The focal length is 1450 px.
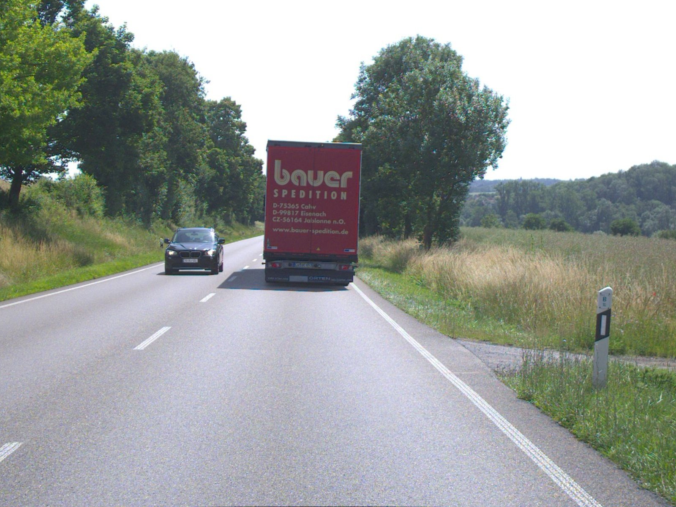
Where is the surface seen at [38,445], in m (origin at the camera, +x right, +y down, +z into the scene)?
(-2.09, 1.33, 10.10)

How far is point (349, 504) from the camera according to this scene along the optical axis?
8.03 metres

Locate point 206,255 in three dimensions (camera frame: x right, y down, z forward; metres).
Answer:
(-4.36, 0.07, 48.01)

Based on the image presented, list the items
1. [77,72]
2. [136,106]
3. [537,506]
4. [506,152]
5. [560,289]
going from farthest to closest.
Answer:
[506,152] → [136,106] → [77,72] → [560,289] → [537,506]

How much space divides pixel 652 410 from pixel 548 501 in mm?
3171

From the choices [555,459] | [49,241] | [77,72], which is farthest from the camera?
[49,241]

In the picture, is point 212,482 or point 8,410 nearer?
point 212,482

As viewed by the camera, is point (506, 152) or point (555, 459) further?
point (506, 152)

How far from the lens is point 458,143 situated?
5916 centimetres

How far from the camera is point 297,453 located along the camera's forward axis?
32.3 feet

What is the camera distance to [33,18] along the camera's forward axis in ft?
103

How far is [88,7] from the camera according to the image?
55815mm

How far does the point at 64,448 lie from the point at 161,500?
2096mm

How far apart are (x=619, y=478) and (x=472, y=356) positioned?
906 cm

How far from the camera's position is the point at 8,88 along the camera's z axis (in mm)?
30717

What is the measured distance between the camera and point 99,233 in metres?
64.0

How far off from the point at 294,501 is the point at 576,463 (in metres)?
2.34

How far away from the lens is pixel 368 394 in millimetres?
13523

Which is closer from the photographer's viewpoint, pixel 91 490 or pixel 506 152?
pixel 91 490

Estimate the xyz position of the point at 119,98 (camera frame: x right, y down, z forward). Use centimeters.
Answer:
(-878, -620, 5802)

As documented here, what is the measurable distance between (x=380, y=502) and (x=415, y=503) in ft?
0.72

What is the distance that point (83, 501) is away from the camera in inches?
322

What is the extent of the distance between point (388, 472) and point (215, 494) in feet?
4.44
